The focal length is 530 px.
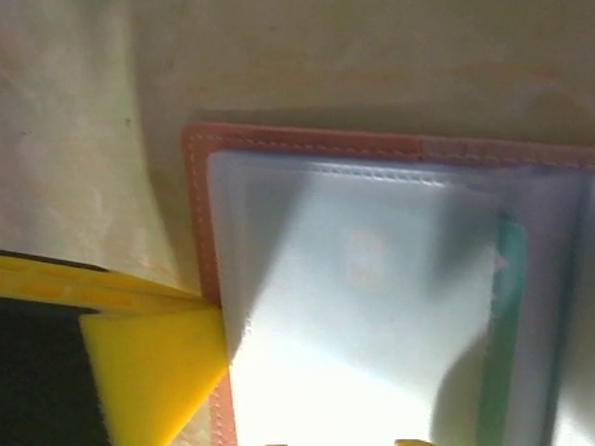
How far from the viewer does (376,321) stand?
0.334 feet

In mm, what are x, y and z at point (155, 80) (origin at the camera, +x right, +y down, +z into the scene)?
(-32, -32, 126)

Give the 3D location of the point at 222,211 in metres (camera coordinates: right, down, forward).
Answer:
(-0.016, -0.002, 0.119)

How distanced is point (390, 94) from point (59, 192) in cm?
11.5

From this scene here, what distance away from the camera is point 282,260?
11.2 centimetres

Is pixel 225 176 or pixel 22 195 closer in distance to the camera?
pixel 225 176

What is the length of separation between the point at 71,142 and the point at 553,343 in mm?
133

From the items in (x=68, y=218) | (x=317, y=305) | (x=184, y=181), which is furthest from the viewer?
(x=68, y=218)

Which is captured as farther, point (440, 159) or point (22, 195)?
point (22, 195)

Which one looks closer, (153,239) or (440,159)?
(440,159)

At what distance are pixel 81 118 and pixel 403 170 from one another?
0.097 m

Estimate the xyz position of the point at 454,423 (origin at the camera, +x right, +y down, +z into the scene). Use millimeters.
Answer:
(30, 38, 97)

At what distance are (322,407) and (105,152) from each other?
87 mm

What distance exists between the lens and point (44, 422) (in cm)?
9.4

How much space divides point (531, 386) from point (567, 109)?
4.6cm

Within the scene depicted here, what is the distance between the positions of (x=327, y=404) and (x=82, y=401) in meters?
0.050

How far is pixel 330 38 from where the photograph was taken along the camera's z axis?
9.6 centimetres

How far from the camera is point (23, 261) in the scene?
0.423 feet

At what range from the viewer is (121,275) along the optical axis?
13.5 centimetres

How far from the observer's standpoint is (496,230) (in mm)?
83

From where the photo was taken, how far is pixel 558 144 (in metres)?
0.078

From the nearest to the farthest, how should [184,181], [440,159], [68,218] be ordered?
[440,159], [184,181], [68,218]

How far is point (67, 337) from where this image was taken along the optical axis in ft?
0.310
